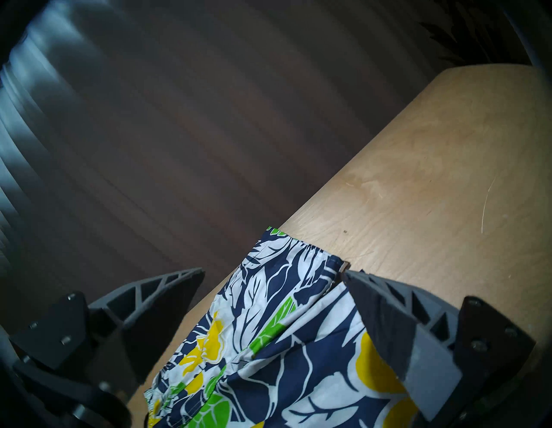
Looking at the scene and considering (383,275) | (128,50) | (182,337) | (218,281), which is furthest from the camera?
(218,281)

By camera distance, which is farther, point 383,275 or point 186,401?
point 186,401

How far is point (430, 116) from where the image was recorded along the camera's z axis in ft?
1.01

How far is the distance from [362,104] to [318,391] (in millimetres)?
989

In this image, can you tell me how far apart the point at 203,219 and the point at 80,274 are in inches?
36.44

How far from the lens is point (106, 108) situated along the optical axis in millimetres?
833

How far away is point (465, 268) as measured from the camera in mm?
145

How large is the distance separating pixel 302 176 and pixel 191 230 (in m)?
0.62

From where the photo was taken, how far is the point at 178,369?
363mm

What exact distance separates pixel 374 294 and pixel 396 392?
0.11 m

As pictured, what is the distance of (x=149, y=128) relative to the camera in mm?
878

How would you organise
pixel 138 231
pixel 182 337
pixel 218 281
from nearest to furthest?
pixel 182 337 → pixel 138 231 → pixel 218 281

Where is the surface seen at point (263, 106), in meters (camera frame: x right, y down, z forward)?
(-0.040, -0.442, 0.859)

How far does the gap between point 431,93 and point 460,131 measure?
17.1 cm

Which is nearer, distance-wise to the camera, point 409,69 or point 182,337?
point 182,337

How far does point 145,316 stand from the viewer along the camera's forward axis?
2.53 inches

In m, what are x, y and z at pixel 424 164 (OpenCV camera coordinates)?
(0.201, -0.063, 0.256)

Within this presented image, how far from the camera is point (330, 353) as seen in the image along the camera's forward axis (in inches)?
7.04

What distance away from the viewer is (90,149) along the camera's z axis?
892 mm

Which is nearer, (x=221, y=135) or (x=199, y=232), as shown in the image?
(x=221, y=135)

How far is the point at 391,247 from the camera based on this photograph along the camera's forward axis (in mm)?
220

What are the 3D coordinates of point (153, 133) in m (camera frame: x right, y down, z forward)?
(-0.538, -0.351, 0.889)

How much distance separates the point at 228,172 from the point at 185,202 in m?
0.27
